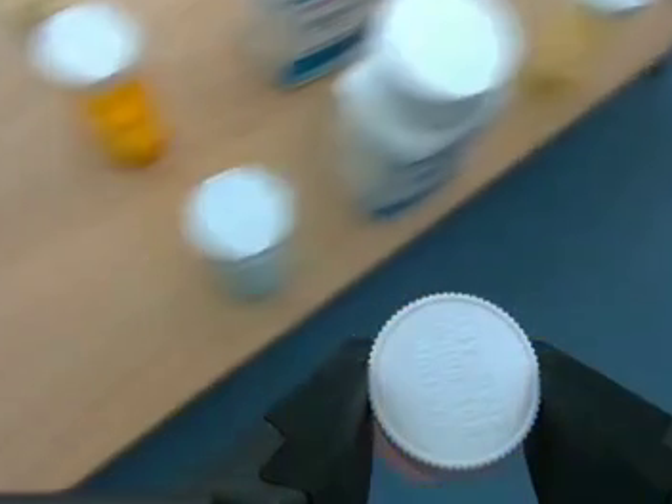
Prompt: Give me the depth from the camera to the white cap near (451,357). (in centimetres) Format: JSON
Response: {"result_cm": 9.1}

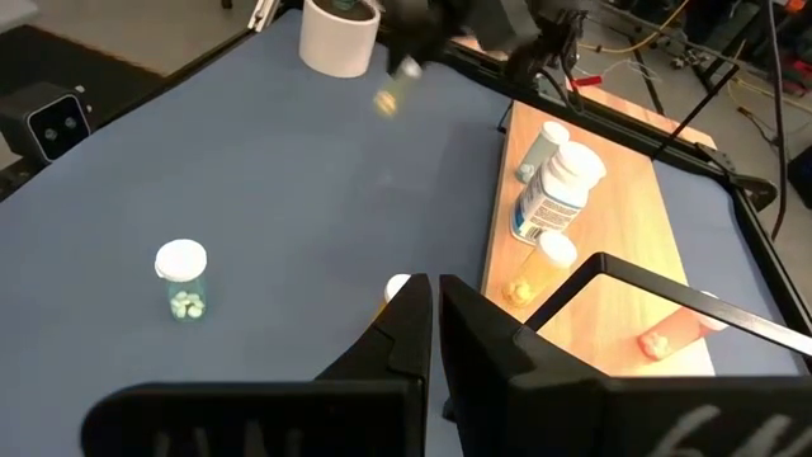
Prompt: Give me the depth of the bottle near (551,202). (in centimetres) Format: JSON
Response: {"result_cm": 32.1}

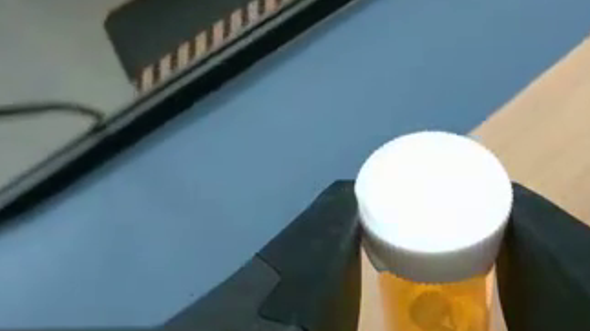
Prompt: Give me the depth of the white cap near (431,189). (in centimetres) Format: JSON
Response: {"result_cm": 9.6}

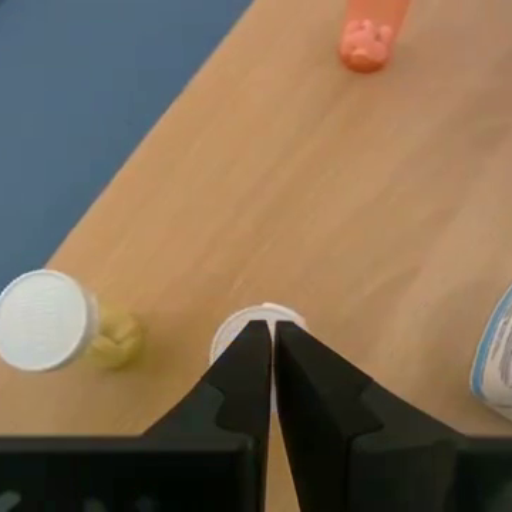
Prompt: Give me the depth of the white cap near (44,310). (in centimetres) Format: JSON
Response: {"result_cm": 11.8}

